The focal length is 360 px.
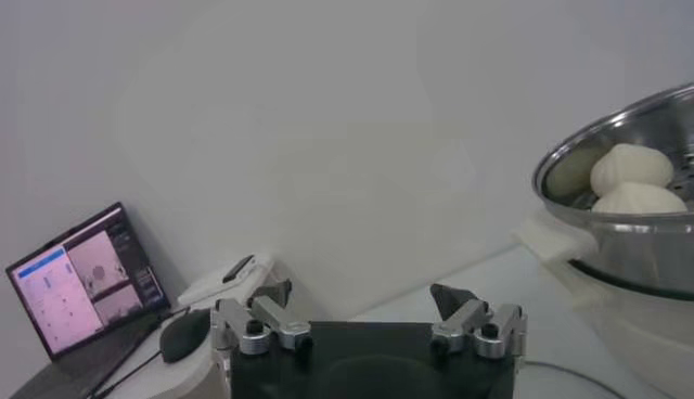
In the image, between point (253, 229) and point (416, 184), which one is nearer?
point (416, 184)

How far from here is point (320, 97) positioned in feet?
2.13

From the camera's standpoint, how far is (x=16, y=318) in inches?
33.40

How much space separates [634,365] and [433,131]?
434mm

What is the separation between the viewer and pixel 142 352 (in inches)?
23.36

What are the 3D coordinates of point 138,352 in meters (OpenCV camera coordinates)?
(-0.361, 0.260, 0.605)

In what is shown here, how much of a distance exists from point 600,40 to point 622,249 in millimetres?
464

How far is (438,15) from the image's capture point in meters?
0.59

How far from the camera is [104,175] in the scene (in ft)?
2.41

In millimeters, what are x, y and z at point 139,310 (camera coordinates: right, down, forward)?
(-451, 235, 762)

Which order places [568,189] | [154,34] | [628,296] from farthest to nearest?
1. [154,34]
2. [568,189]
3. [628,296]

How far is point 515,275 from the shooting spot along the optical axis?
618mm

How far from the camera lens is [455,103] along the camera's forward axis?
631mm

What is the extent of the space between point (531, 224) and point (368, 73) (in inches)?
15.71

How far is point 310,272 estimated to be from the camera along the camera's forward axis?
752mm

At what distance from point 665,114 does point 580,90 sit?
215 mm
